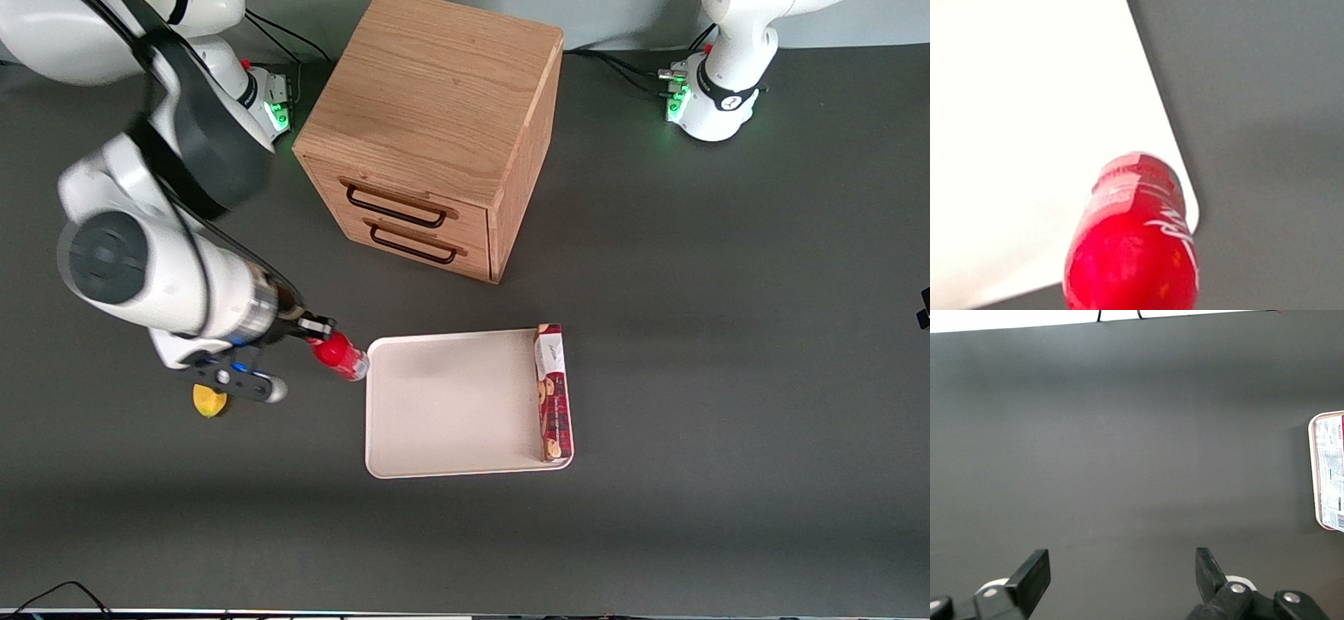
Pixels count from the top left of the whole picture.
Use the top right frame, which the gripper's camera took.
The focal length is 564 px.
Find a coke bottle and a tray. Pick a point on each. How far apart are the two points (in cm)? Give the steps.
Coke bottle: at (1132, 263), depth ≈ 17.3 cm
Tray: at (955, 127), depth ≈ 43.8 cm
Offset across the image ≈ 16.6 cm
Depth offset = 43.8 - 17.3 = 26.5 cm
Total distance = √(offset across the image² + depth offset²) = √(16.6² + 26.5²) = 31.3 cm
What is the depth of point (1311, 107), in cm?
42.4
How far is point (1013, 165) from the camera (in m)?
0.45
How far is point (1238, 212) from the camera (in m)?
0.45
